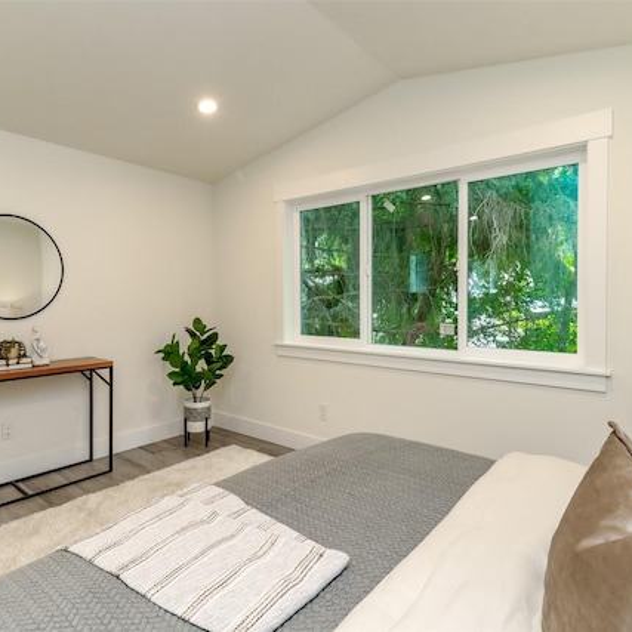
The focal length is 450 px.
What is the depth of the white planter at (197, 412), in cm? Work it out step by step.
Opposite edges: (201, 397), (201, 432)
Real size ≈ 28.8 cm
Size in the image = 432 - 397 = 35 px
Distance from the camera = focal length * real size / size in the image = 450 * 28.8 / 35 = 370.3 cm
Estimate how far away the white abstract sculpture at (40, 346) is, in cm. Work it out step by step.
Opposite edges: (34, 326), (42, 366)
Real size ≈ 27.0 cm
Size in the image = sqrt((42 - 34)^2 + (366 - 326)^2) = 41 px
Distance from the camera = focal length * real size / size in the image = 450 * 27.0 / 41 = 296.3 cm
